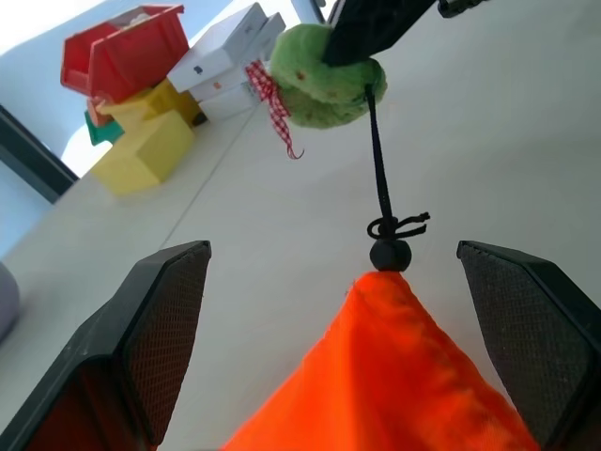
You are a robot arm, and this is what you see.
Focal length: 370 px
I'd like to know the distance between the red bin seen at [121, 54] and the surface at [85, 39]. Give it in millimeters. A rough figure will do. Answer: 108 millimetres
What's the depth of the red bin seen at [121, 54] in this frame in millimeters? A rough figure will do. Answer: 483 millimetres
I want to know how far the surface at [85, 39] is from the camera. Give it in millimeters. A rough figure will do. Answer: 538 millimetres
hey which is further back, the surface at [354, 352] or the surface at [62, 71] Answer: the surface at [62, 71]
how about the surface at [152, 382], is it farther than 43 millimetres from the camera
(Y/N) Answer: Y
